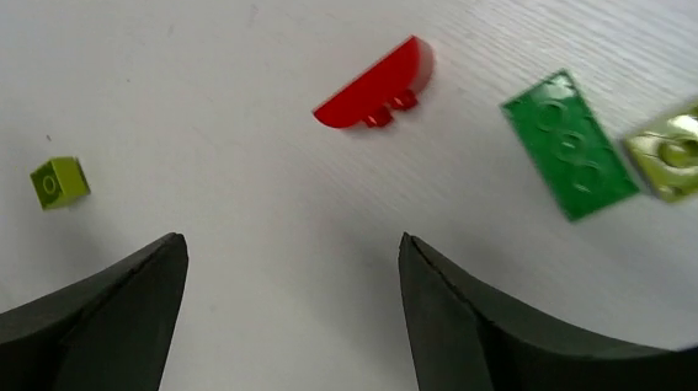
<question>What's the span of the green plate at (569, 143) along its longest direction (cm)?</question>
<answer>6.3 centimeters</answer>
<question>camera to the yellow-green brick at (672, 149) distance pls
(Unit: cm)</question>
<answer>19.7 centimeters</answer>
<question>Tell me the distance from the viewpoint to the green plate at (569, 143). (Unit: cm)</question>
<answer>21.8 centimeters</answer>
